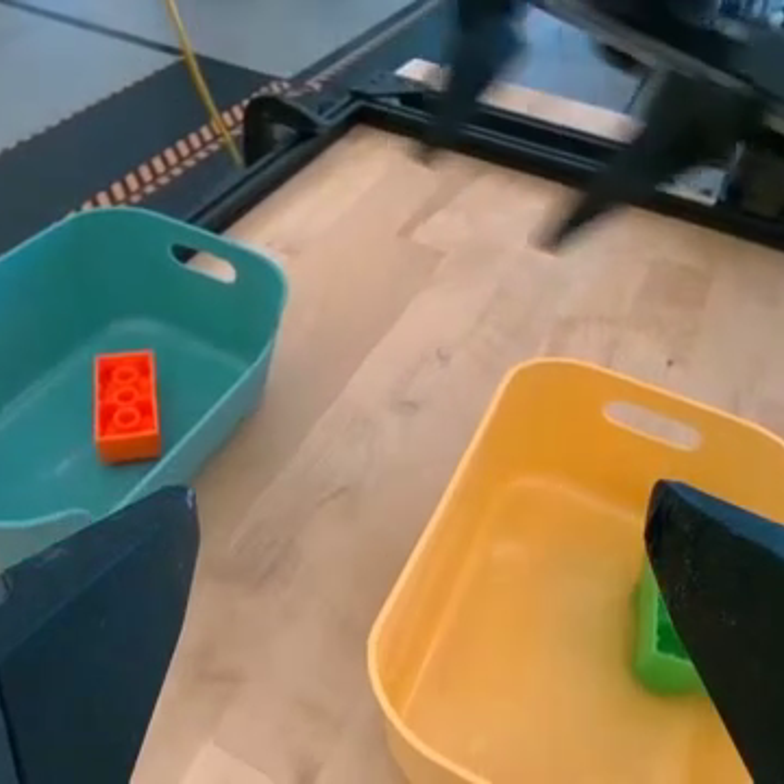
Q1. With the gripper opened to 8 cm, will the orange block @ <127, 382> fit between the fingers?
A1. Yes

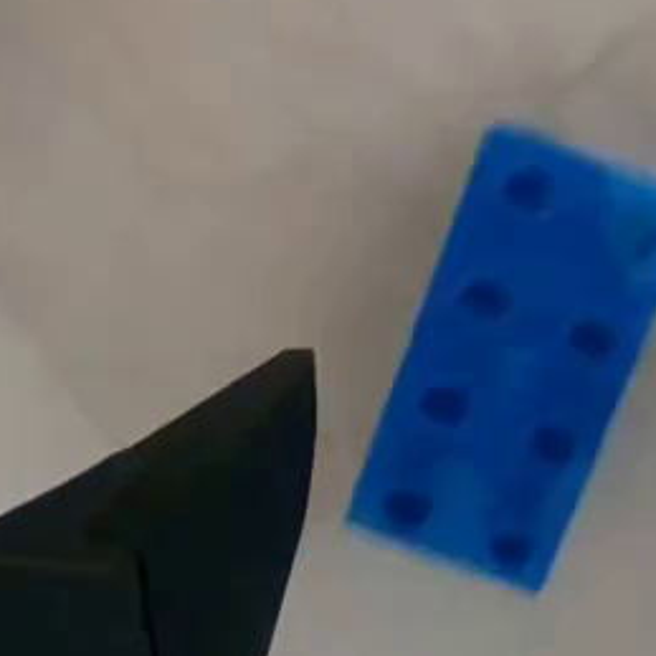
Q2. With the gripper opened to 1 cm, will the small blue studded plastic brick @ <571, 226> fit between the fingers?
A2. No

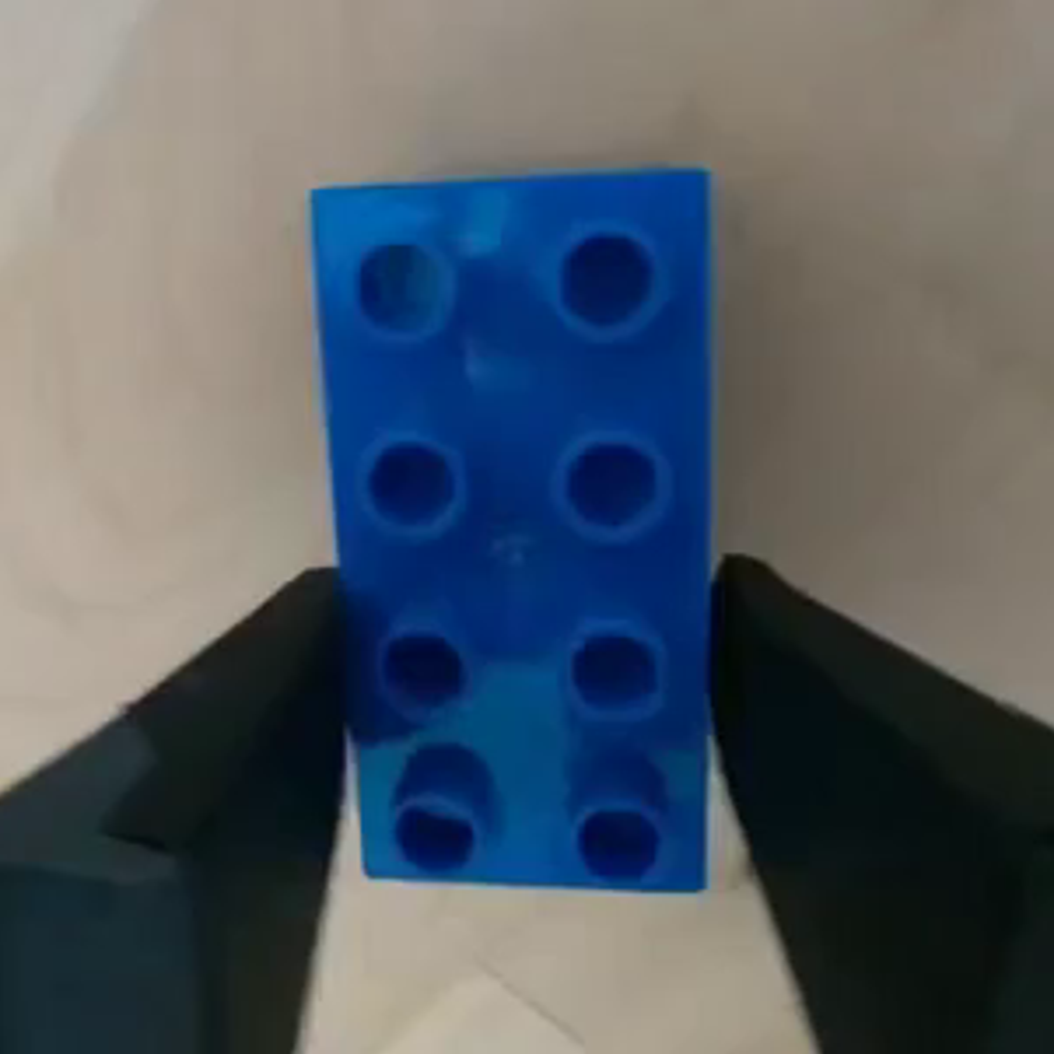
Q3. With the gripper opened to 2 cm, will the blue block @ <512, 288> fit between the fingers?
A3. No

